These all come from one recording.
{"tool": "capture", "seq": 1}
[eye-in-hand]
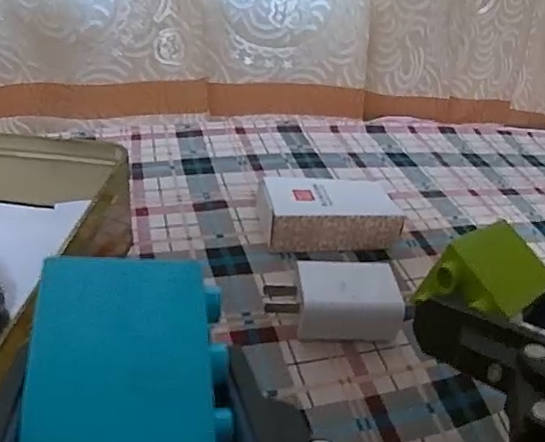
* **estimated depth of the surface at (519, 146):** 0.473 m
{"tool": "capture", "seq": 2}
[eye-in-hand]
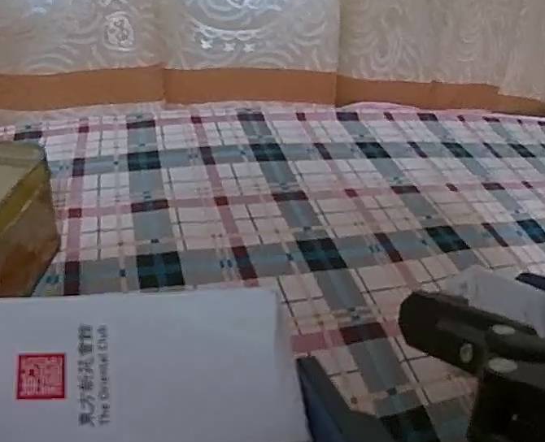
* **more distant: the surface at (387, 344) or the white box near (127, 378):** the surface at (387, 344)
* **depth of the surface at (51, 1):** 0.304 m
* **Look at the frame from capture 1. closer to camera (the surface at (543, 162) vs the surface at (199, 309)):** the surface at (199, 309)
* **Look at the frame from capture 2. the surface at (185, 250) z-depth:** 0.245 m
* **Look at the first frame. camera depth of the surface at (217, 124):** 0.404 m
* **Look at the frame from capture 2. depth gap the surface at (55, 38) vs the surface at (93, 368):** 0.225 m
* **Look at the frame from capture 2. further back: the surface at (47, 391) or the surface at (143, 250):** the surface at (143, 250)
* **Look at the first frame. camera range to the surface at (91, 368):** 0.091 m
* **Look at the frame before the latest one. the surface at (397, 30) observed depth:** 0.425 m
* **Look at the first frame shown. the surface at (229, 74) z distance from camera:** 0.409 m
